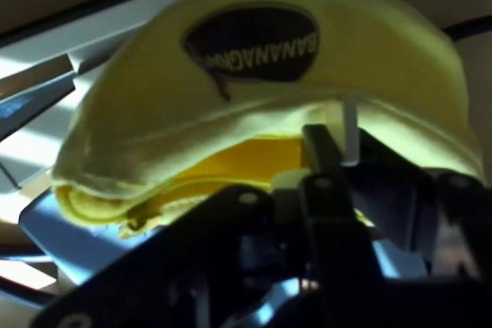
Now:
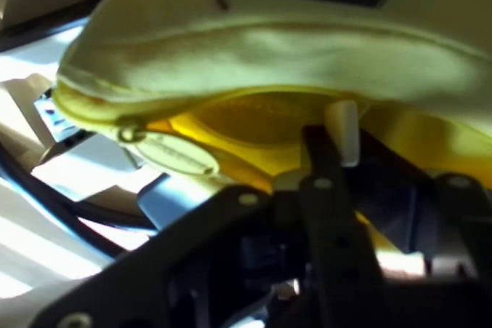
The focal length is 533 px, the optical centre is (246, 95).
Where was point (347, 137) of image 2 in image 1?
moved
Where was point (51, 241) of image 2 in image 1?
out of view
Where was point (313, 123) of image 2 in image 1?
moved
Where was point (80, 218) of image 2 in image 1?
out of view
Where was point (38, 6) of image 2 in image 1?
out of view
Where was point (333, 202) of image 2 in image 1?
on the gripper
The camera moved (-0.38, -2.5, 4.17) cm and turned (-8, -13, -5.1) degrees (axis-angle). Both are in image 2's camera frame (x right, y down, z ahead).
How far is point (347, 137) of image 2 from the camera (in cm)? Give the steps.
Match in image 1: it moved, so can't triangulate
Depth by eye ≈ 14.6 cm
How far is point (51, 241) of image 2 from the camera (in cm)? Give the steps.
Match in image 1: out of view, so can't triangulate
Depth by eye ≈ 23.5 cm
